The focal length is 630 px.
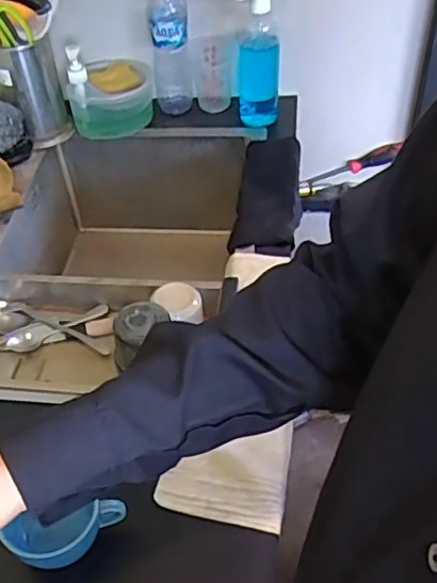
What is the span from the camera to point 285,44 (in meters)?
1.117

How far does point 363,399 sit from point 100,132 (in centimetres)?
89.1

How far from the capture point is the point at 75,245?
1.320 m

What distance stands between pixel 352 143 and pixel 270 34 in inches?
14.15

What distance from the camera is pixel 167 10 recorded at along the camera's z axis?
111.8 centimetres

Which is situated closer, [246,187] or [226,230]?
[246,187]

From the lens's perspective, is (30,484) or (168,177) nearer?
(30,484)

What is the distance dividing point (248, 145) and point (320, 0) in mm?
259

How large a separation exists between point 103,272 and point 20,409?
2.168 feet

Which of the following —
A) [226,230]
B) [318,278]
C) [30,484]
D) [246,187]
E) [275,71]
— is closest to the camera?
[30,484]

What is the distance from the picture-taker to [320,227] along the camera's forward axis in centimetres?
134.7

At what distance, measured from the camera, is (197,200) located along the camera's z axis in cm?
122.9

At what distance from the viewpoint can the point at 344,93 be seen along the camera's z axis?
129.3cm

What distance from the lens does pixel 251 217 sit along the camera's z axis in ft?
3.151

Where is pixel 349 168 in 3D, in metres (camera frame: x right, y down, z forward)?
(0.257, -0.240, 1.321)

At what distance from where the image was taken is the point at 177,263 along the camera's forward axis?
4.324ft

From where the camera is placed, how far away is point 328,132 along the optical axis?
51.63 inches

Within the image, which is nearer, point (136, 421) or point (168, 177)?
point (136, 421)

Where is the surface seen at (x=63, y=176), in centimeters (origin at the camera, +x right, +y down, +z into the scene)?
(-29.5, -21.5, 119.9)

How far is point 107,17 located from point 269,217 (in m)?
0.488

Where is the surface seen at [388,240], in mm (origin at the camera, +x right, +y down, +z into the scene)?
(93, -27, 364)

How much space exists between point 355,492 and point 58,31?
982 mm

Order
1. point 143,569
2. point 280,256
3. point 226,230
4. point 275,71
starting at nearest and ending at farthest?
point 143,569
point 280,256
point 275,71
point 226,230
